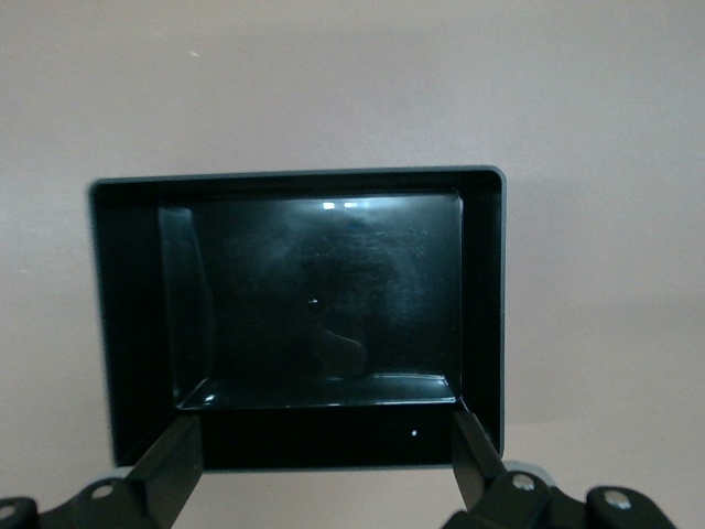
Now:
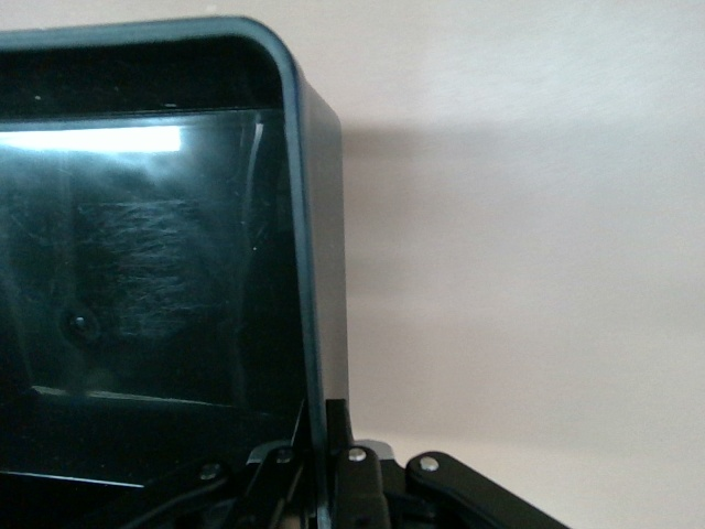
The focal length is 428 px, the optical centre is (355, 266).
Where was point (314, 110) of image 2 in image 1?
moved
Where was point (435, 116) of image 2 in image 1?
[162, 167]
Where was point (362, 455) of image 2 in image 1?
on the gripper
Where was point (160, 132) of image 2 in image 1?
out of view
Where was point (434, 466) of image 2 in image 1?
on the gripper
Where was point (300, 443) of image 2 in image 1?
on the gripper
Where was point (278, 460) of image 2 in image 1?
on the gripper
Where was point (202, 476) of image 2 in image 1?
on the gripper
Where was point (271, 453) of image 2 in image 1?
on the gripper
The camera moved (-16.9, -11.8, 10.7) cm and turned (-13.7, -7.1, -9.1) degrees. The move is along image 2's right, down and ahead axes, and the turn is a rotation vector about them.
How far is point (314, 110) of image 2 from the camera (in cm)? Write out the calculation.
Same point in image 1: it moved, so can't triangulate
Depth by eye: about 10.4 cm
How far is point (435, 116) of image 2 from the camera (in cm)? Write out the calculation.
Same point in image 1: (162, 167)
Lens distortion: small
With the camera's turn undone = (162, 167) rotated by (13.7, 7.1, 9.1) degrees = (235, 31)
Shift in x = 235 - 435 = -200 px
Pixels from centre = 235 - 355 = -120 px
Depth = (focal length * move right - pixels from centre * move ahead) / shift = (428 * (-16.9) - (-120) * 10.7) / (-200) = (-7233.2 - (-1284)) / (-200) = -5949.2 / (-200) = 29.7 cm
